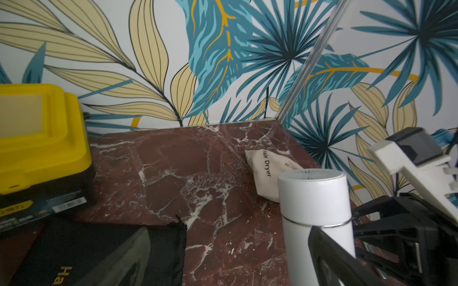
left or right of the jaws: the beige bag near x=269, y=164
Right.
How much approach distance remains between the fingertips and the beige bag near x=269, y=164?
Roughly 13.2 in.
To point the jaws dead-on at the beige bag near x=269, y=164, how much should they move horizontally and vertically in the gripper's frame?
Right by 4.8 in; down by 7.1 in.
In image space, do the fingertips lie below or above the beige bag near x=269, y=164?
Below.
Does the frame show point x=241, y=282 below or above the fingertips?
Below.
